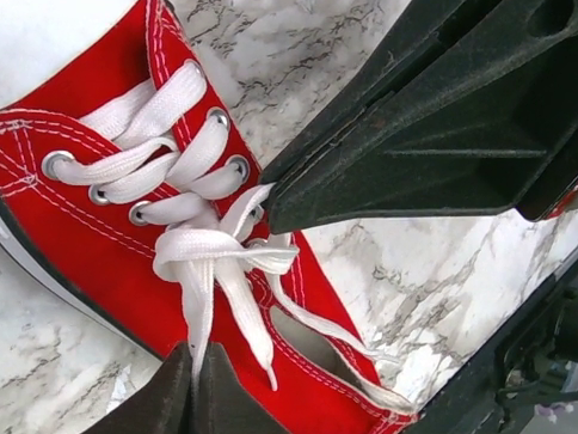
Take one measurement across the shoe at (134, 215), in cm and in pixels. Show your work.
Real span ≈ 8.1 cm
Endpoints: (34, 277), (246, 146)
Span in the image = √((246 − 34)² + (277 − 146)²) = 249 px
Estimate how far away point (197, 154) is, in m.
0.159
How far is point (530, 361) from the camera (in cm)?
43.7
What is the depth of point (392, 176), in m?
0.151
